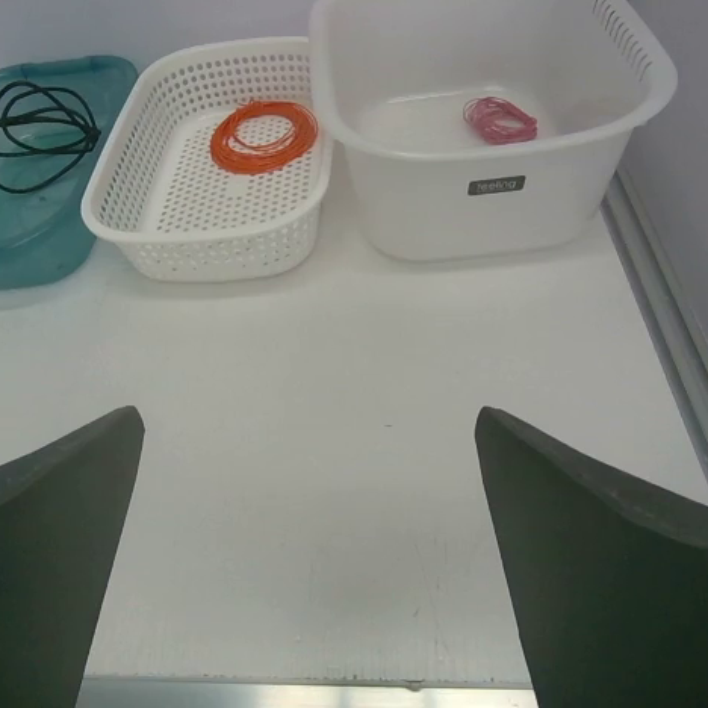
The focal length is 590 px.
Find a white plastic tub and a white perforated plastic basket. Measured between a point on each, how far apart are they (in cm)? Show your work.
White plastic tub: pixel (403, 50), depth ≈ 70.3 cm
White perforated plastic basket: pixel (188, 197), depth ≈ 68.3 cm
Gap across the image ≈ 31.1 cm
Depth gap = 70.3 - 68.3 = 2.0 cm
Total distance = √(gap across the image² + depth gap²) = √(31.1² + 2.0²) = 31.2 cm
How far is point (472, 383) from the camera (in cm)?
48.5
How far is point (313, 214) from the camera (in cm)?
53.5
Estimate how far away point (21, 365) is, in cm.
56.6
